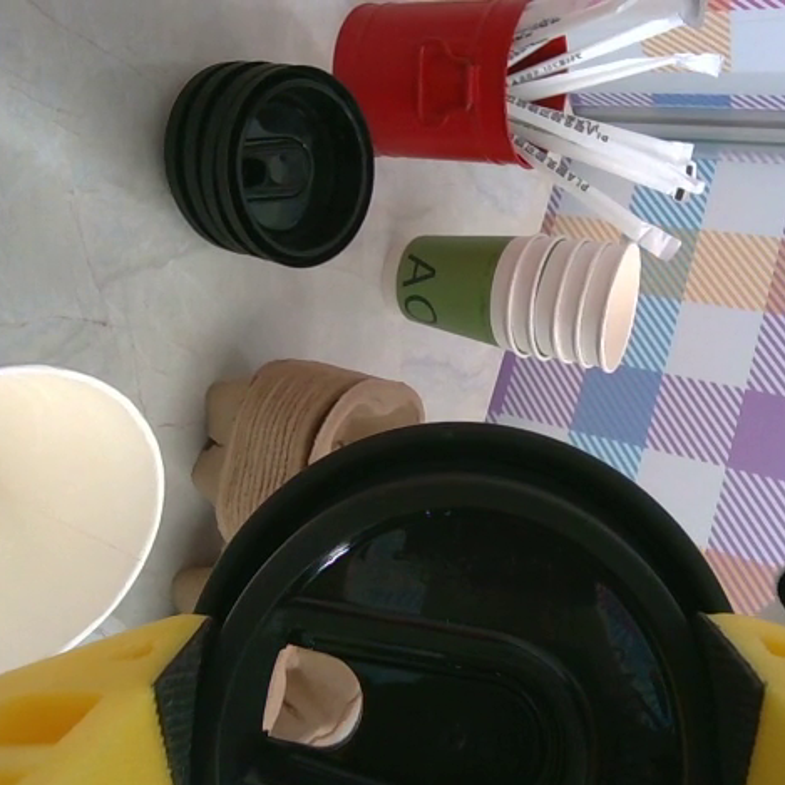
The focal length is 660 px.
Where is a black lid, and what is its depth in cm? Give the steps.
Pixel: (506, 595)
Endpoints: (205, 612), (696, 615)
Apparent span = sqrt((696 - 205)^2 + (615 - 612)^2) = 491 px
Real span: about 6.8 cm
Depth = focal length * real span / apparent span = 660 * 6.8 / 491 = 9.1 cm
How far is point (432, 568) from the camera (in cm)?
9.2
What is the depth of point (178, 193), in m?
0.298
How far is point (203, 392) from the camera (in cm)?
35.8
